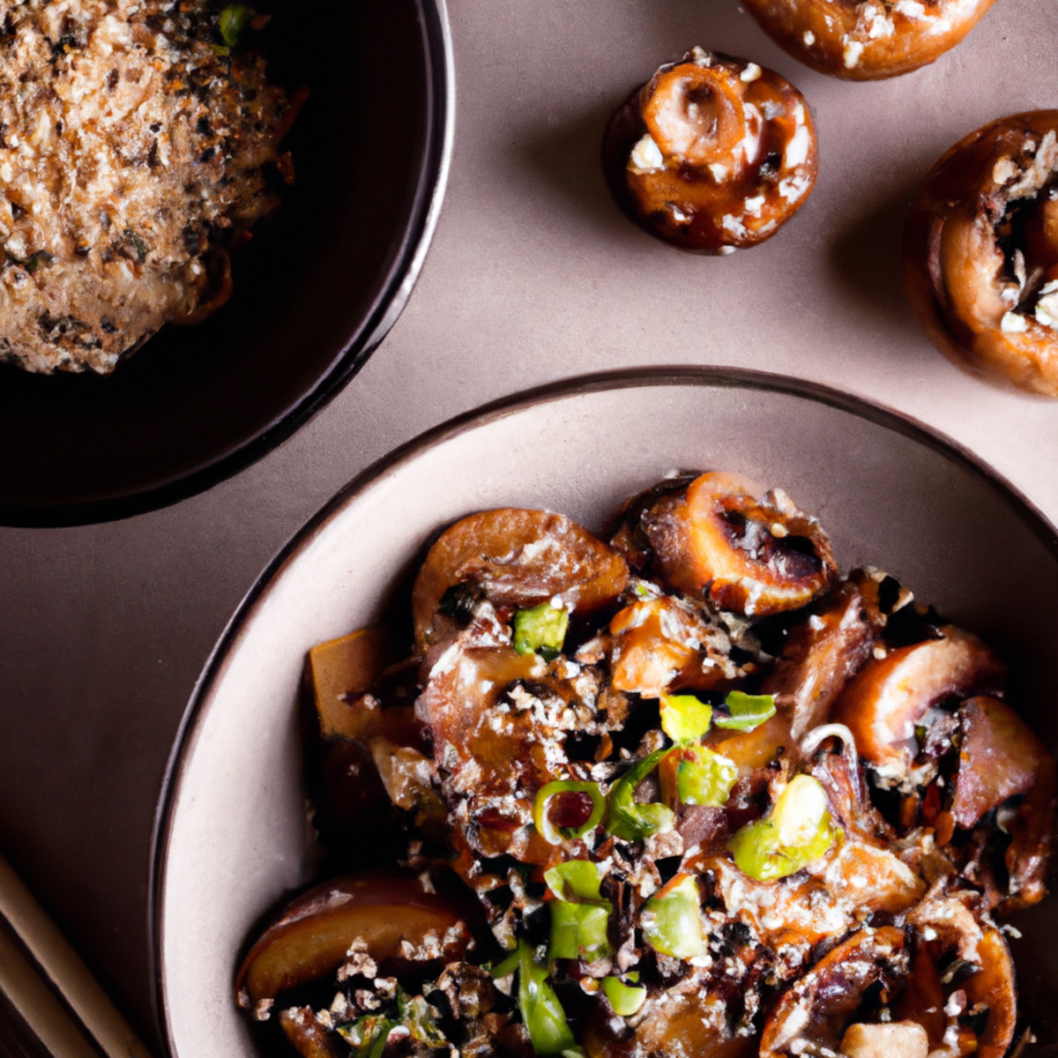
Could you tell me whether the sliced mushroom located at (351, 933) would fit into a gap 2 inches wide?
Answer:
yep
